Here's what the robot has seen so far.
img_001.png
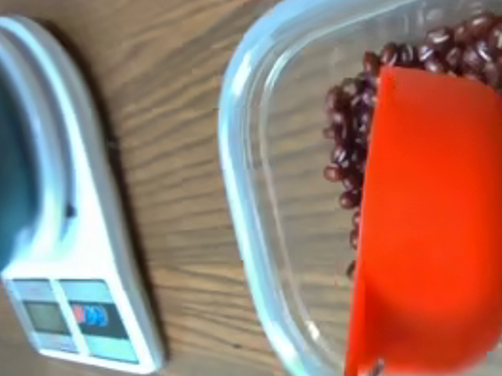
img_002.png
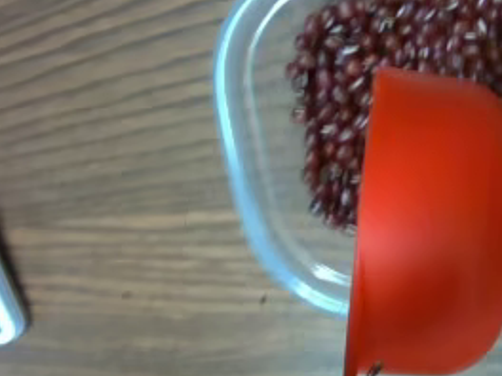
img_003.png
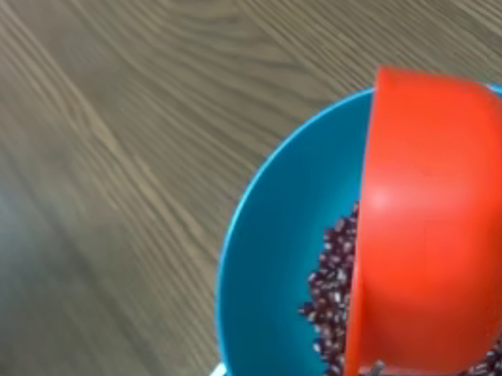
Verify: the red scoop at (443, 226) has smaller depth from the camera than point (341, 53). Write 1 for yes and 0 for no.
1

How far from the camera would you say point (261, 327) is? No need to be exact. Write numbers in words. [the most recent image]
eleven inches

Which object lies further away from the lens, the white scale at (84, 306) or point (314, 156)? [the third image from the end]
the white scale at (84, 306)

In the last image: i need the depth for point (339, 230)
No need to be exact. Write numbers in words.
twelve inches

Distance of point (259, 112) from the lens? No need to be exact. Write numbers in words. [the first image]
seven inches

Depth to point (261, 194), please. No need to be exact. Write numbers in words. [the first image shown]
seven inches

